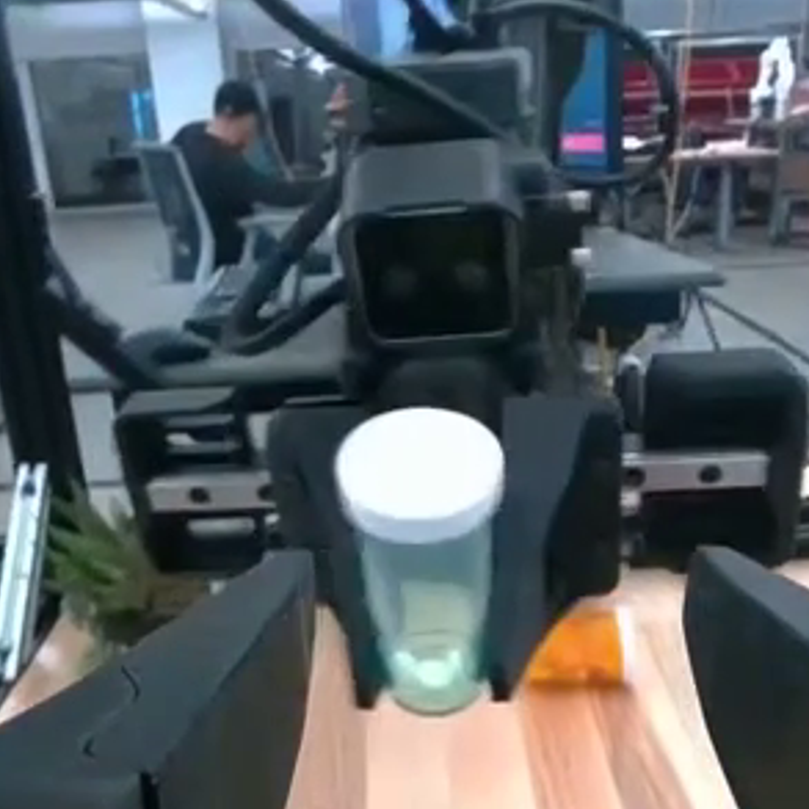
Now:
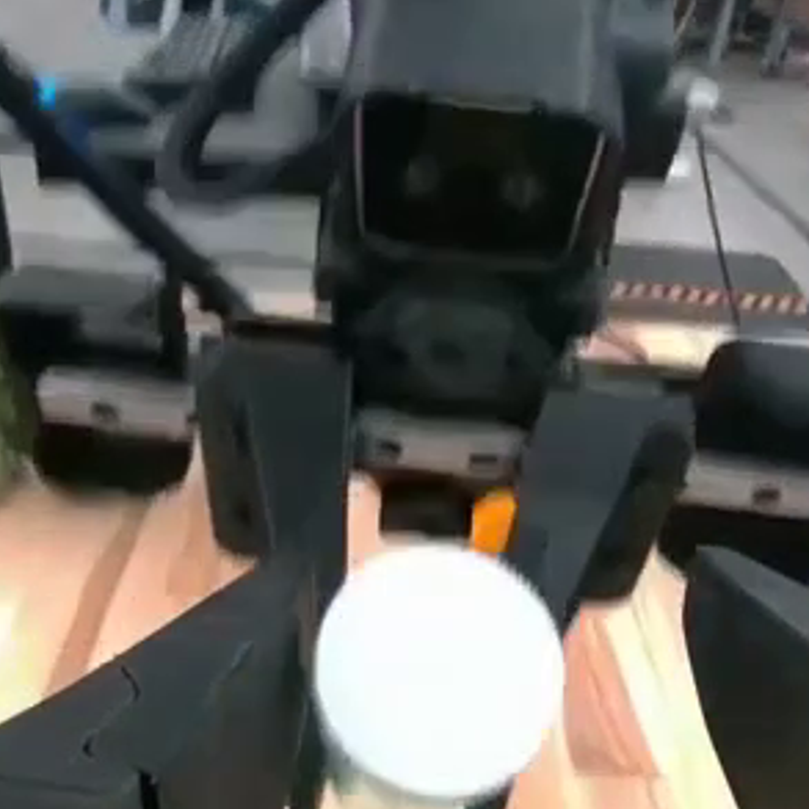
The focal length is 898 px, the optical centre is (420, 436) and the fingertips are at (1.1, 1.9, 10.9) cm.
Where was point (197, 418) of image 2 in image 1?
[269, 488]
